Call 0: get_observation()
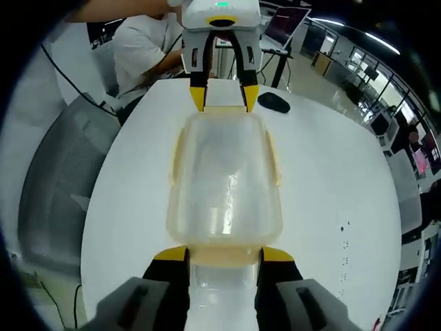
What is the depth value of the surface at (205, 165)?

20.1 cm

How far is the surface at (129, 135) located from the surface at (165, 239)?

27.5 cm

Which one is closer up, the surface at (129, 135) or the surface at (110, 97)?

The surface at (129, 135)

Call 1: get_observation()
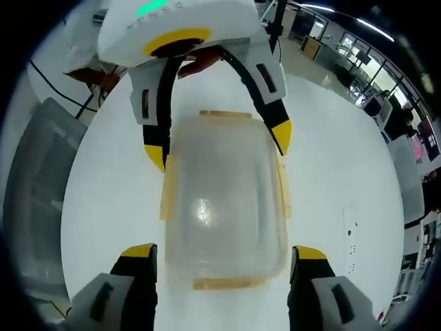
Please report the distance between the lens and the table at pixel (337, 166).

24.3 cm

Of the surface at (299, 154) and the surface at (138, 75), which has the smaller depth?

The surface at (138, 75)

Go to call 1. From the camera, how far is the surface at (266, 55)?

7.5 cm

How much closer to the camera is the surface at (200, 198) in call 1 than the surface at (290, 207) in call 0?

8.6 cm

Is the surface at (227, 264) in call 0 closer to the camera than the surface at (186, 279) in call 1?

Yep

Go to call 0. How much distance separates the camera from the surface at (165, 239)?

21.8 cm

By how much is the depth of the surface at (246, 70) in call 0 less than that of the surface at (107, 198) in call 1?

2.8 cm

